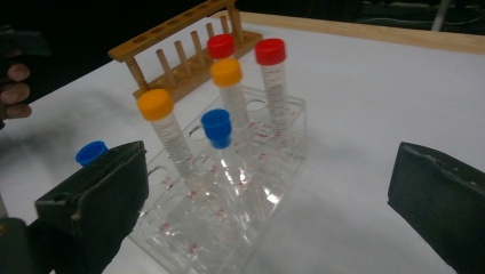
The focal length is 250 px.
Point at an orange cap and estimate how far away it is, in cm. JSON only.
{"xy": [156, 103], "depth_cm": 15.3}
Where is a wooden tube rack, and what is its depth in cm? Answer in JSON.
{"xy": [182, 77], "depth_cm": 38.9}
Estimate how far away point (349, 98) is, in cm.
30.3
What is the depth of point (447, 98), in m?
0.273
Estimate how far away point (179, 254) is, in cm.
13.8
